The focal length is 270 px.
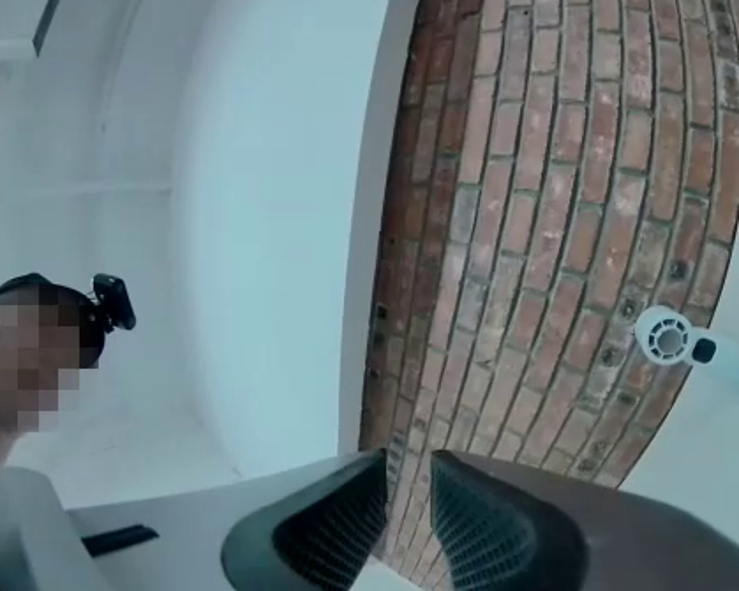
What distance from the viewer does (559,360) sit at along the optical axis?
412 millimetres

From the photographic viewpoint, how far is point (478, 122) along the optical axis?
450 mm

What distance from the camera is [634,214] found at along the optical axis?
30.2cm

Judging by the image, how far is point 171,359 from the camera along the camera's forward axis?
1.698 meters

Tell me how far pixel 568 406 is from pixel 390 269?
1.622 ft

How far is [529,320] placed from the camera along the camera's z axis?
0.445 metres

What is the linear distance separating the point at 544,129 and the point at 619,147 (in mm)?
135

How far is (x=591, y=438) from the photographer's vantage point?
0.373 meters

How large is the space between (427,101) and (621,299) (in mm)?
555

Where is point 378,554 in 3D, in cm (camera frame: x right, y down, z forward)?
(0.5, 120.3, 92.7)

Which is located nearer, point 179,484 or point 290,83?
point 290,83

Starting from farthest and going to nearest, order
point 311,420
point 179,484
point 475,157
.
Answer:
point 179,484 → point 311,420 → point 475,157

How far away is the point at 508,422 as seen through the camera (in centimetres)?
49.0

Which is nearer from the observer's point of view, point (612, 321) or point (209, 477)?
point (612, 321)

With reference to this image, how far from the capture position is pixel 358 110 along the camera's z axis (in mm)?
461

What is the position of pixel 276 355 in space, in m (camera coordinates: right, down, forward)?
(-0.284, 0.177, 0.780)

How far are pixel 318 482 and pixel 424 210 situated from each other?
0.564 metres

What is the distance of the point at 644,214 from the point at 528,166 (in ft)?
0.711

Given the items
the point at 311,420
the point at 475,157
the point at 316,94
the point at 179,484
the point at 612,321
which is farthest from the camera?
the point at 179,484

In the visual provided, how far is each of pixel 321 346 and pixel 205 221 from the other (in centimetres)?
82.4

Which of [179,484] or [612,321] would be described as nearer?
[612,321]

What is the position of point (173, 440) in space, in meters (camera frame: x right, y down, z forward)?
(-1.450, 1.009, 1.579)

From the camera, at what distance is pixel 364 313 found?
62.1 centimetres
